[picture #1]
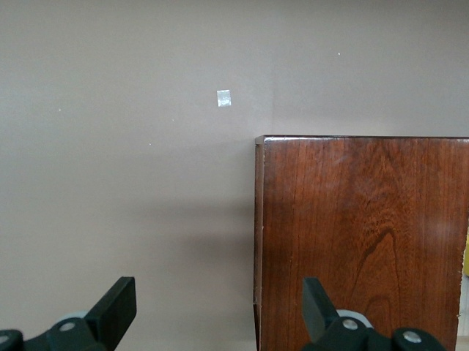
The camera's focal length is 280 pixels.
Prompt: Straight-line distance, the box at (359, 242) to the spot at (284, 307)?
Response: 126 millimeters.

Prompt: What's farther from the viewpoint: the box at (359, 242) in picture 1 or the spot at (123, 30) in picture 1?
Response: The spot at (123, 30) in picture 1.

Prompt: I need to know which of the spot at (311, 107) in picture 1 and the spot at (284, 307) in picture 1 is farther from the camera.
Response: The spot at (311, 107) in picture 1.

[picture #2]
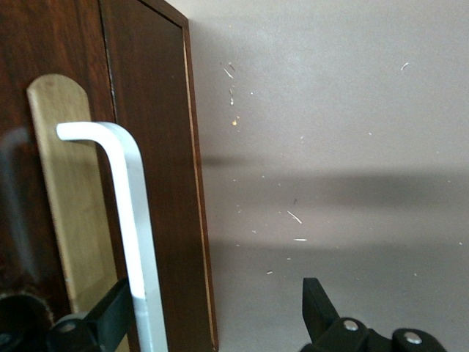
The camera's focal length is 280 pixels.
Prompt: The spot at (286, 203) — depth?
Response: 263 millimeters.

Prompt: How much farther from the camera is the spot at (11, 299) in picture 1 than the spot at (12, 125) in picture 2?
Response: 474 millimeters.

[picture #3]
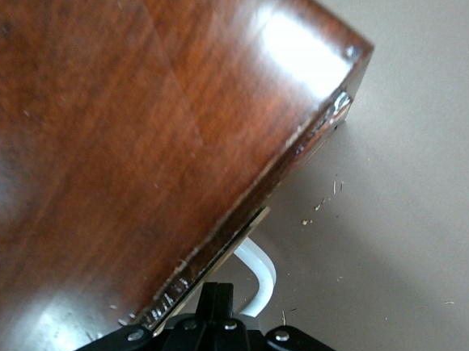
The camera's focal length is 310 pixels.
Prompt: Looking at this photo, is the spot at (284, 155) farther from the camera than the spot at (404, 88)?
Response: No.

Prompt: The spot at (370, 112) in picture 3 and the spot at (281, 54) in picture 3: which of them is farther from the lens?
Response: The spot at (370, 112) in picture 3.

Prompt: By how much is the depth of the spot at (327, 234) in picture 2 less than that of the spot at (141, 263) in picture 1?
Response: 314 millimeters.

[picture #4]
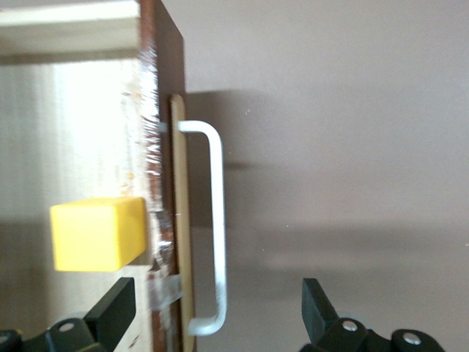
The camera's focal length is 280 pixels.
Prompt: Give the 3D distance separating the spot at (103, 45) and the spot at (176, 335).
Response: 234 millimeters.

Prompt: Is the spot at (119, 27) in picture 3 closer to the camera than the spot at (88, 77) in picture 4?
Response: Yes.

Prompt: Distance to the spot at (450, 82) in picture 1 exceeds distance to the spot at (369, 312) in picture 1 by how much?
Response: 169 millimeters.

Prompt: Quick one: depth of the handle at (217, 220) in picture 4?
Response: 217 millimeters.

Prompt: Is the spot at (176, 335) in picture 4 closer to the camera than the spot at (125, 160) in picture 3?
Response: No.

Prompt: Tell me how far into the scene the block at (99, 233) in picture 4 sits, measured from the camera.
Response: 205 millimeters.

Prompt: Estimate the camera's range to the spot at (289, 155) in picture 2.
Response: 253 millimeters.

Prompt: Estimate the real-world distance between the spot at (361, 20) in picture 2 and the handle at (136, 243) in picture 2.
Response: 227 millimeters.

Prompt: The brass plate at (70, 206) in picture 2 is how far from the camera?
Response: 127 millimeters.

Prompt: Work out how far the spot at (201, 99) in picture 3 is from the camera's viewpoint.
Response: 100 millimeters.

